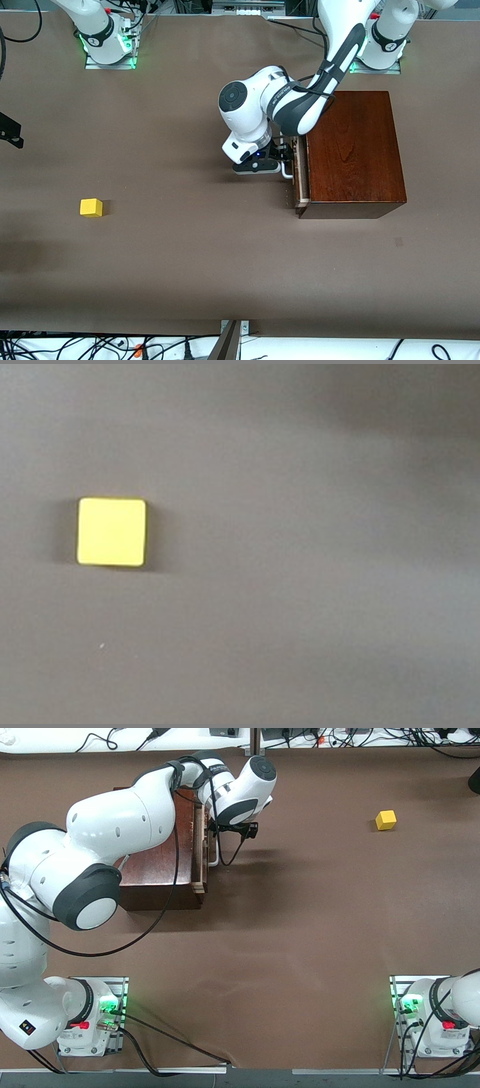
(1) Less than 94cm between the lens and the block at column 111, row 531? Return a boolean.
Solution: true
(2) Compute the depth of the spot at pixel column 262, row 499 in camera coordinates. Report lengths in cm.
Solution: 57.8
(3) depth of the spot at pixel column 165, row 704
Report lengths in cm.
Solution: 58.3
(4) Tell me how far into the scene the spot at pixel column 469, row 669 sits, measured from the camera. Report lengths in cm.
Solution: 61.8
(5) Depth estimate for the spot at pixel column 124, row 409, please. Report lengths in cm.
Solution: 55.5
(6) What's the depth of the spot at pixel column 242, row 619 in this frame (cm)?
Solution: 58.6
